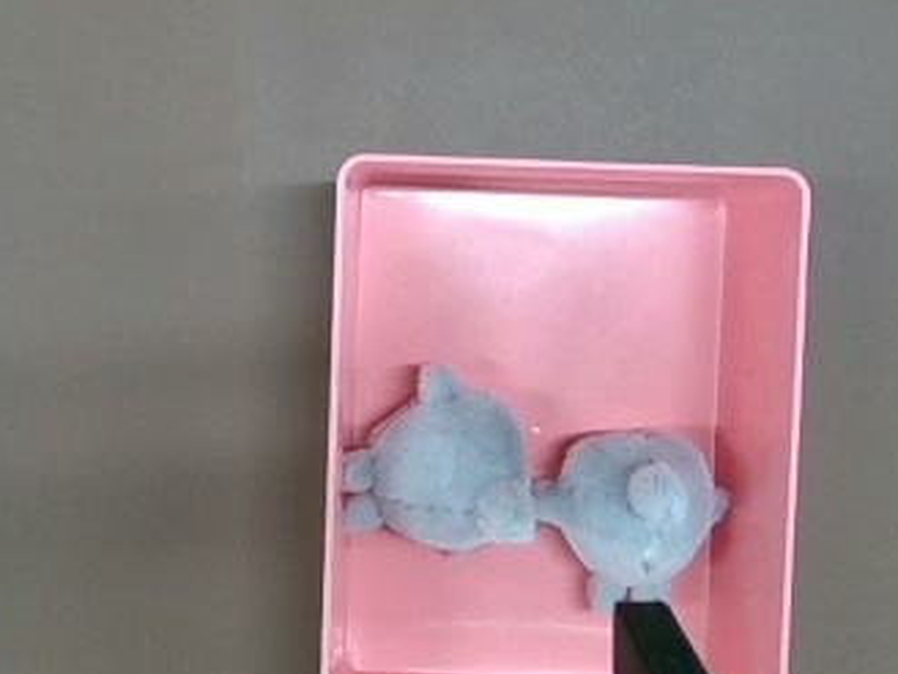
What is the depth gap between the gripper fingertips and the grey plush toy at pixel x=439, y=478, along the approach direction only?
~15.8 in
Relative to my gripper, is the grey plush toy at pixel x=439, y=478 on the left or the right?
right
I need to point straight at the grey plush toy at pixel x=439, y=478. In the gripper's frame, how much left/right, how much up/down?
2.0 in right / 4.7 in down
